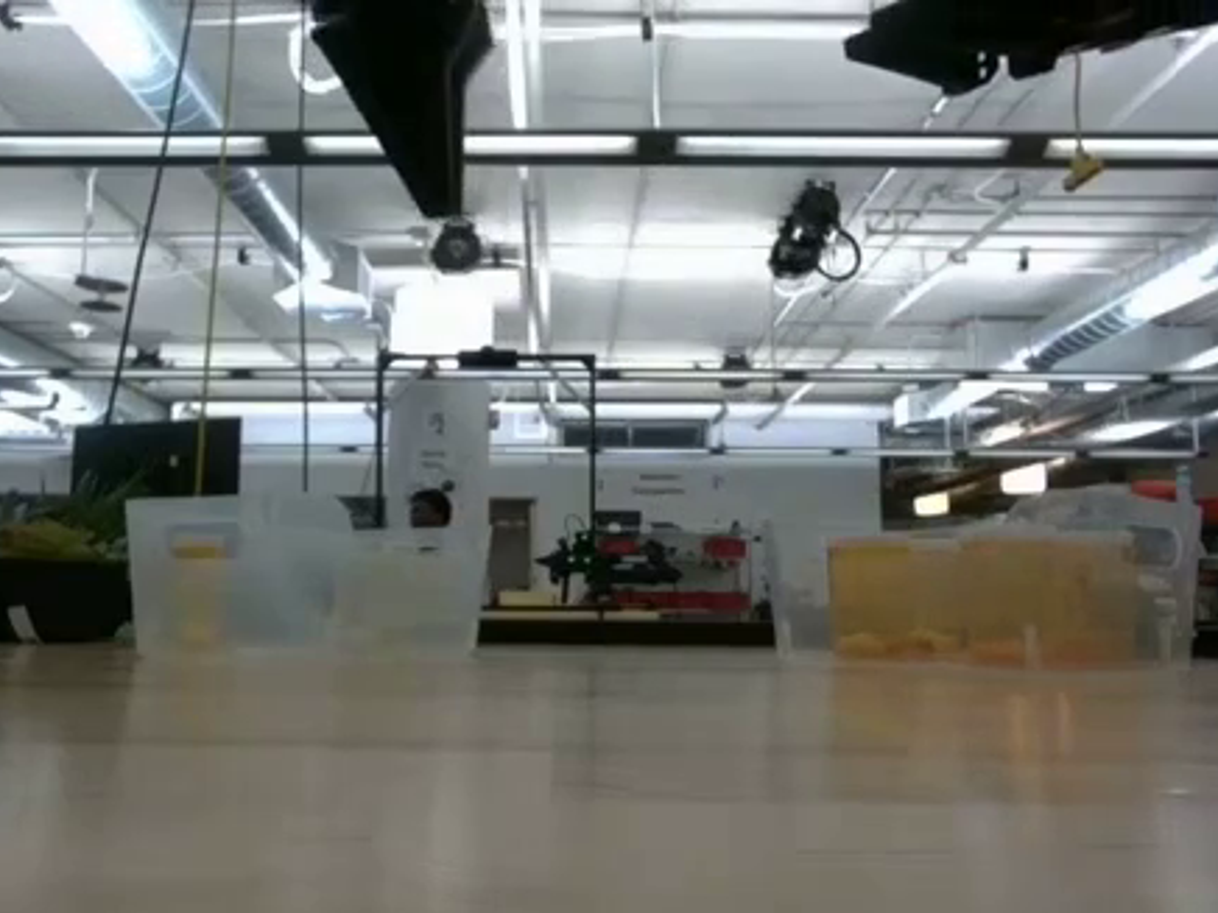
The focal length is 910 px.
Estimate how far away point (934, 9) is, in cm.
43.7
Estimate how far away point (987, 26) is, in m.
0.432
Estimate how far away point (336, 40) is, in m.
0.318
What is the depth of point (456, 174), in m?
0.396
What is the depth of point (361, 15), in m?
0.315
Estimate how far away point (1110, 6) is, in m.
0.383
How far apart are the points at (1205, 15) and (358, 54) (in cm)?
42.6
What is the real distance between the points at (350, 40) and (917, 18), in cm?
28.4
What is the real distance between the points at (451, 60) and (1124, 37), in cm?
36.4
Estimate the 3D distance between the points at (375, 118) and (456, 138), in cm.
5.7
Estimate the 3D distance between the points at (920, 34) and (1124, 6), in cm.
8.7
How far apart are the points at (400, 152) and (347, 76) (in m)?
0.032
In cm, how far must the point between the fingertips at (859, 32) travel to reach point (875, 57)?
2.9
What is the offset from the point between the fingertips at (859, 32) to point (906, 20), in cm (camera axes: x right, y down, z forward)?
1.3, 0.9, -2.9
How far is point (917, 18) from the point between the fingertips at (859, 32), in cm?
3.7
